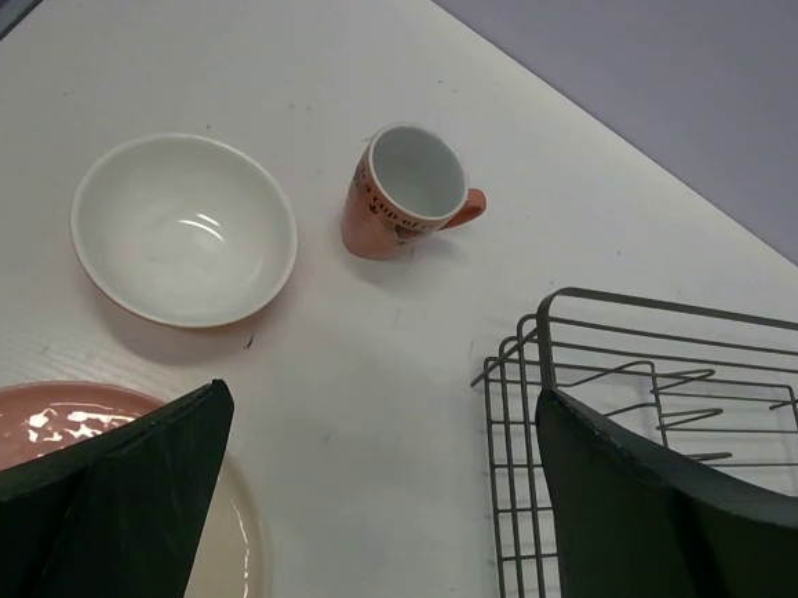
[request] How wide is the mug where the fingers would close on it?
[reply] Close to 8.2 centimetres.
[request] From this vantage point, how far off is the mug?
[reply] Approximately 35.8 centimetres.
